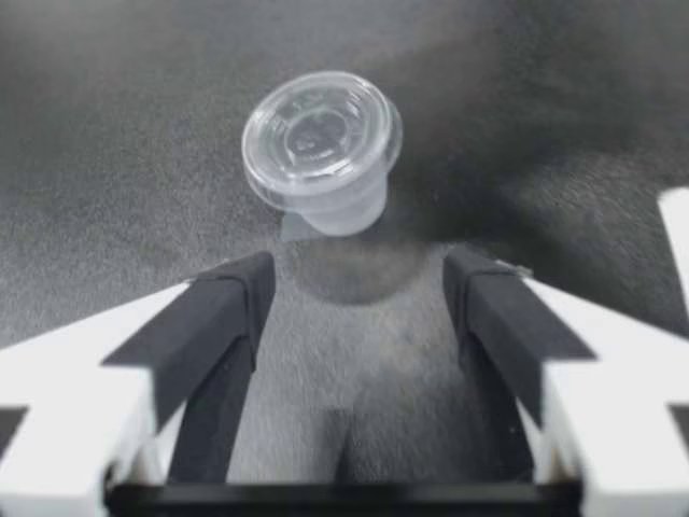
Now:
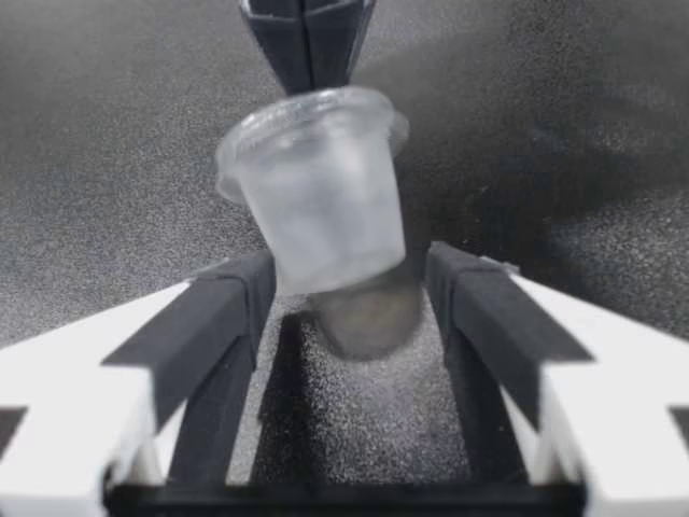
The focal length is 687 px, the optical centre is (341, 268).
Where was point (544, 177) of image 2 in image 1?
[497, 147]
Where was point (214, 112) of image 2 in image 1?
[234, 100]
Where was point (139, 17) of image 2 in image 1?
[169, 24]
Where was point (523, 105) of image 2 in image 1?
[483, 93]
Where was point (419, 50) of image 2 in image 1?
[402, 50]
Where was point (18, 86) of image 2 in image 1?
[67, 80]
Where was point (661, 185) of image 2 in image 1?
[586, 152]
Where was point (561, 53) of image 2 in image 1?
[514, 53]
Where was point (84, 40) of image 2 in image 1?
[122, 42]
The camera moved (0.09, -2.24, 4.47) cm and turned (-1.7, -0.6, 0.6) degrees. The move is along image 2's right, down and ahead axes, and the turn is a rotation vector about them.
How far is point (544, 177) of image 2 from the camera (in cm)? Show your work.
Same point in image 1: (497, 147)
Lens distortion: small
Without the rotation = (497, 147) rotated by (1.7, 0.6, -0.6) degrees = (504, 124)
Disparity in y = 124 - 177 = -53 px
Pixels from centre = 124 - 268 = -144 px
Depth = (focal length * move down - pixels from centre * move ahead) / disparity = (687 * (-2.24) - (-144) * 4.47) / (-53) = (-1538.88 - (-643.68)) / (-53) = -895.2 / (-53) = 16.9 cm
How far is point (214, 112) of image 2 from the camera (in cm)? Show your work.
Same point in image 1: (234, 100)
Lens distortion: small
Without the rotation = (234, 100) rotated by (1.7, 0.6, -0.6) degrees = (239, 80)
Disparity in y = 80 - 112 = -32 px
Pixels from centre = 80 - 268 = -188 px
Depth = (focal length * move down - pixels from centre * move ahead) / disparity = (687 * (-2.24) - (-188) * 4.47) / (-32) = (-1538.88 - (-840.36)) / (-32) = -698.52 / (-32) = 21.8 cm
